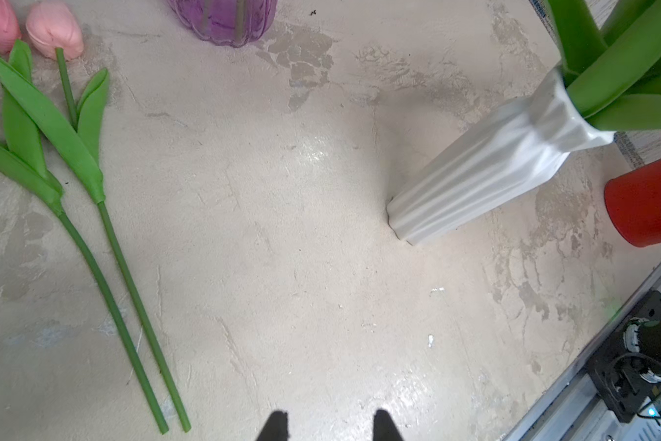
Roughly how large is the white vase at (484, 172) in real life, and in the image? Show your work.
True span ≈ 17.7 cm
Opposite edges: (396, 233), (576, 110)
Span in pixels = sqrt((576 - 396)^2 + (233 - 110)^2) = 218 px
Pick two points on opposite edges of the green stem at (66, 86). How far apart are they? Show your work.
True span ≈ 6.3 cm
Opposite edges: (58, 47), (76, 128)
Span in pixels = sqrt((76 - 58)^2 + (128 - 47)^2) = 83 px
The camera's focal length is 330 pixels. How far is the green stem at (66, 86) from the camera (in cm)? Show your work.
Distance from the camera = focal length * true span / span in pixels = 330 * 6.3 / 83 = 25.0 cm
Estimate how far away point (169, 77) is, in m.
0.302
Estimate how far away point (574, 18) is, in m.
0.176
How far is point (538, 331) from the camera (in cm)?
37.3
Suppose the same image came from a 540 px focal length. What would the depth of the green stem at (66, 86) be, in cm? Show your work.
Distance from the camera = focal length * true span / span in pixels = 540 * 6.3 / 83 = 41.0 cm
